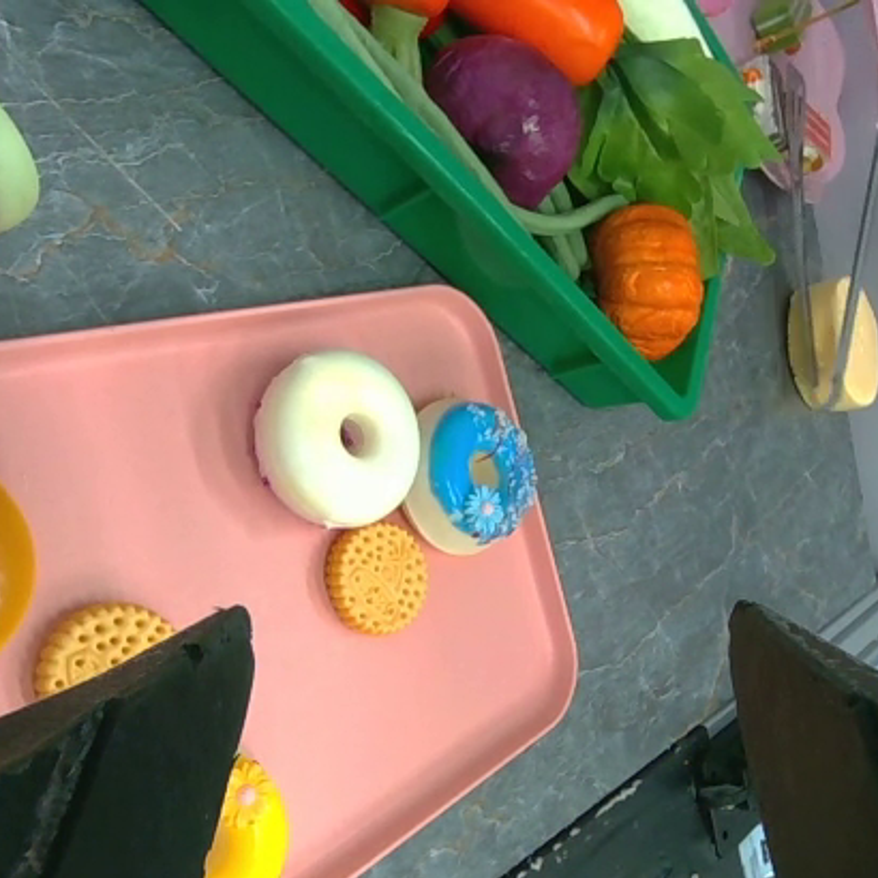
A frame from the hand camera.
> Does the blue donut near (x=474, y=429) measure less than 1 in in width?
no
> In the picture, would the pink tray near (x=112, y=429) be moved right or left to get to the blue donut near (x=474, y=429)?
right
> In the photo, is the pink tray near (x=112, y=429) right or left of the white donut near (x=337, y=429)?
left
